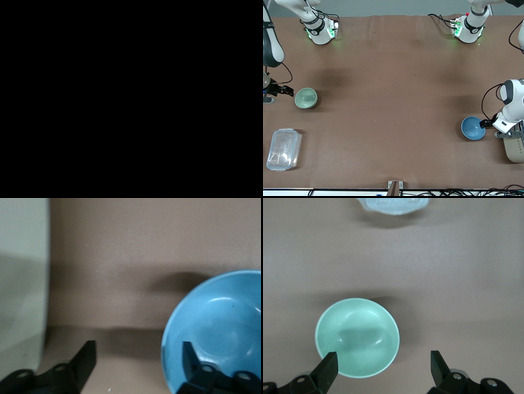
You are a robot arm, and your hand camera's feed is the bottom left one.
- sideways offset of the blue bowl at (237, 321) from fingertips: right 3.9 inches
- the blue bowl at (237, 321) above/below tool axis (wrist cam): up 1.0 inches
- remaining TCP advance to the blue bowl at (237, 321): 0.8 inches
